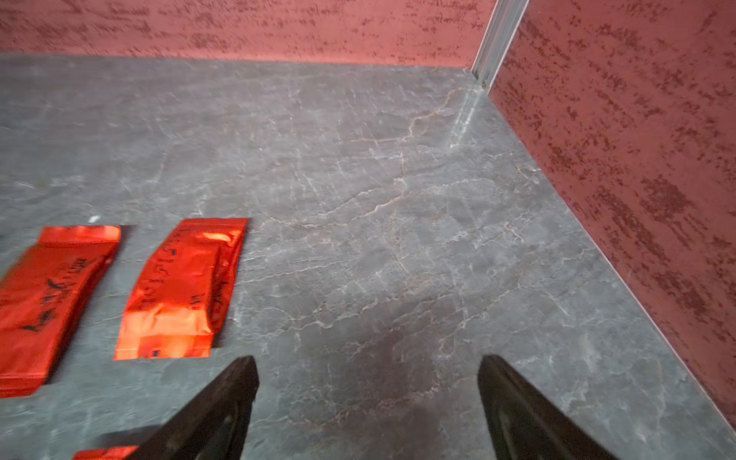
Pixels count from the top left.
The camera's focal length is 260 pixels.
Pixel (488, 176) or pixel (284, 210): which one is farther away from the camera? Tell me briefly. Pixel (488, 176) is further.
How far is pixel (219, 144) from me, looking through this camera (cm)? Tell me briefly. Close to 29.6 cm.
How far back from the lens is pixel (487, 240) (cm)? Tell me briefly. The camera is 24.7 cm from pixel (487, 240).
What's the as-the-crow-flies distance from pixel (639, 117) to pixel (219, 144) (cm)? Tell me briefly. Around 45.4 cm, point to point.
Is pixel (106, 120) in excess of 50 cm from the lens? no
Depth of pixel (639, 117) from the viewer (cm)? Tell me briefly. Roughly 26.7 cm.
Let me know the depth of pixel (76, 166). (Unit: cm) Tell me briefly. Somewhere near 26.0 cm.
